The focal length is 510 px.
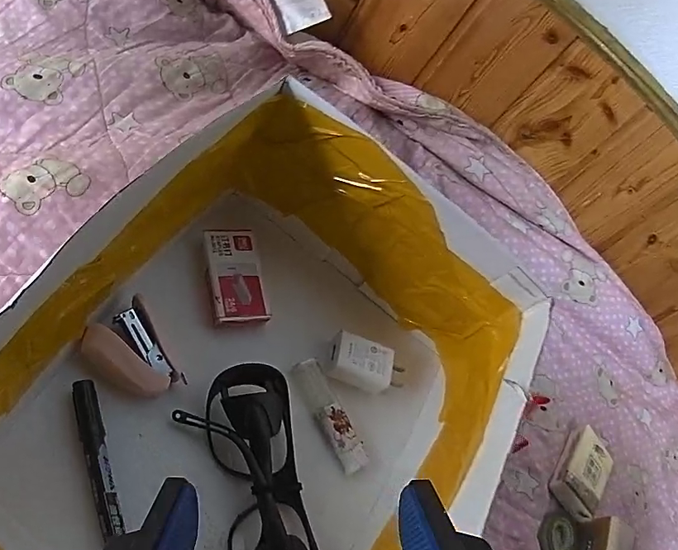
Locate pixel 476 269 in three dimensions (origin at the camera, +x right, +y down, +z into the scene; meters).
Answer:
(0.093, -0.005, 0.334)

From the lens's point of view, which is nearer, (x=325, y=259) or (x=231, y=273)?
(x=231, y=273)

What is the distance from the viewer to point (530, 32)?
1.367 ft

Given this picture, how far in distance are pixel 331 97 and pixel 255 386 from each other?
0.312 meters

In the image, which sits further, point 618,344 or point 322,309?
point 618,344

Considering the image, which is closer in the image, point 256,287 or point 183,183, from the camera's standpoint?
point 183,183

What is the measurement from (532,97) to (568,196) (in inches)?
4.72

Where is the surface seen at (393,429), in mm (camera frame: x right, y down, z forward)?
(40, 109, 348)

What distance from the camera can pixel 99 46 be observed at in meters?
0.391

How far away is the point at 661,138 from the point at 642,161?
3.5 cm

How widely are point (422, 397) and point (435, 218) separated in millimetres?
137

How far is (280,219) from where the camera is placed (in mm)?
385

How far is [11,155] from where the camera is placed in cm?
32.0

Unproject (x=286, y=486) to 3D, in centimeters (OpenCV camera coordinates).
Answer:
(-3.1, 12.8, 28.7)

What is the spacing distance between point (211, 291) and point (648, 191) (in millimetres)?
449

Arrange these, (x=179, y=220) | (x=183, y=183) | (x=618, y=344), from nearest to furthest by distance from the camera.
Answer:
(x=183, y=183) < (x=179, y=220) < (x=618, y=344)

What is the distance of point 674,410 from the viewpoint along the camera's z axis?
54.2 centimetres

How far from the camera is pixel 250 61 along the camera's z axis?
0.472 m

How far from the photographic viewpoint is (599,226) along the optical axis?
0.521 meters

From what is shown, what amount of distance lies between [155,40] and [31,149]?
0.579 ft

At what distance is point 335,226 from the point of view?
37.0 centimetres

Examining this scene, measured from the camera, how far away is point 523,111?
0.475 metres

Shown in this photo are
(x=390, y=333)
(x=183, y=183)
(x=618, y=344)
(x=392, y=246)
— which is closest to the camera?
(x=183, y=183)
